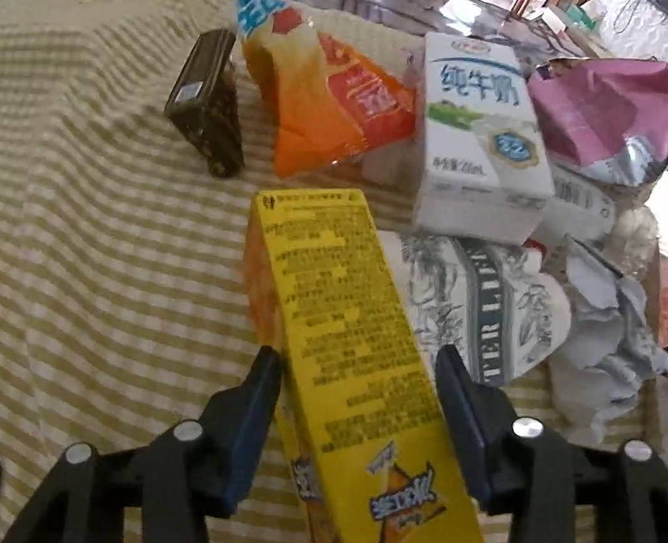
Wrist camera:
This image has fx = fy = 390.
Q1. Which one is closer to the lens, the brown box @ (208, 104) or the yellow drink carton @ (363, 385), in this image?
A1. The yellow drink carton.

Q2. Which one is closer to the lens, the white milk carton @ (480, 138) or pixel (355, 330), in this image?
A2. Pixel (355, 330).

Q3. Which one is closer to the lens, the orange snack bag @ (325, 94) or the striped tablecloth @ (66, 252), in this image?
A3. The striped tablecloth.

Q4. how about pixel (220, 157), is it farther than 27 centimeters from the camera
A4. No.

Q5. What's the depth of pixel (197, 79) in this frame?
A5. 17 centimeters.

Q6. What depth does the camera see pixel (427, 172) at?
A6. 14 centimeters.

